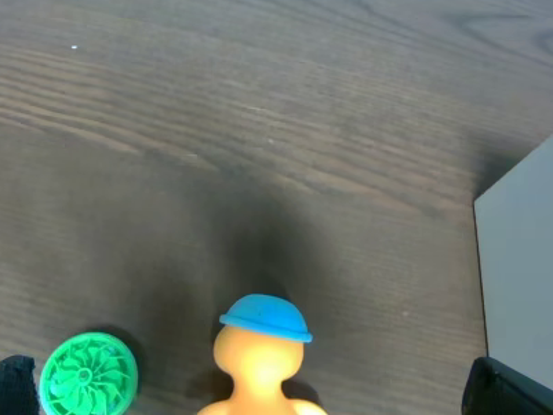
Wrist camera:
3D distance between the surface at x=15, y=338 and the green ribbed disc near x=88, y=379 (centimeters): 6.4
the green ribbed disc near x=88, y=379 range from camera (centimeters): 23.3
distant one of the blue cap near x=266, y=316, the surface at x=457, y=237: surface at x=457, y=237
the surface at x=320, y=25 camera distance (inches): 17.5
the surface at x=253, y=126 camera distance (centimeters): 37.0
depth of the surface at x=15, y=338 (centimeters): 25.8
